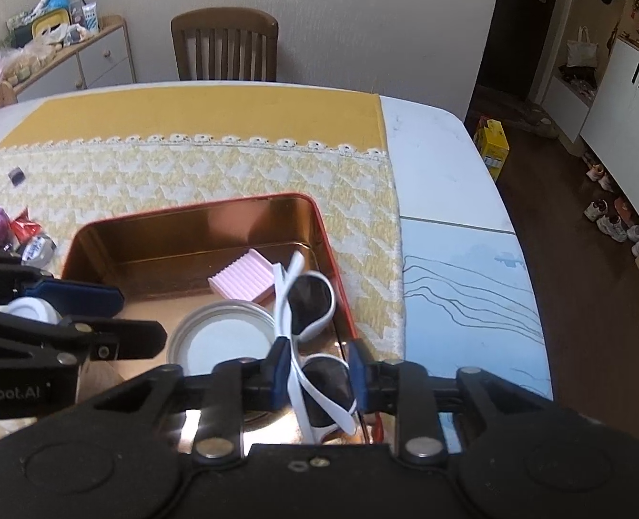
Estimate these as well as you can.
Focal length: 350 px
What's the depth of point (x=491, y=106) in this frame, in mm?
2194
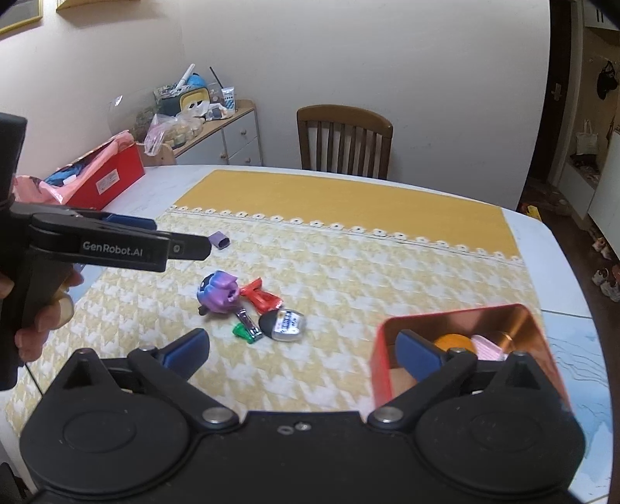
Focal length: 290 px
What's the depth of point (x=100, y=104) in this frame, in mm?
695
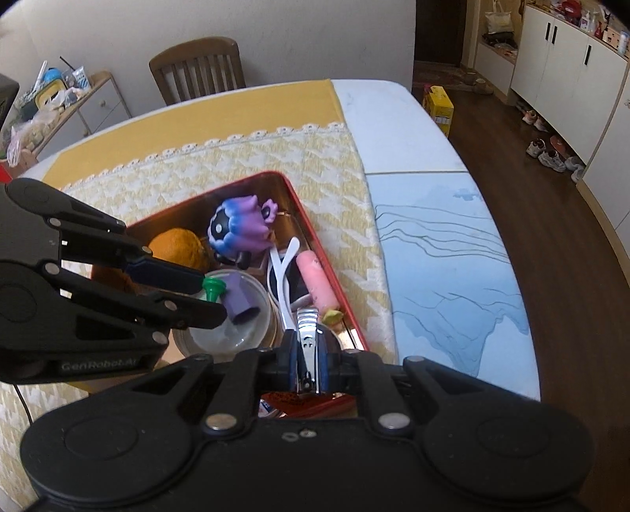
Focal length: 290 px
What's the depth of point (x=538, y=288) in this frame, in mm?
955
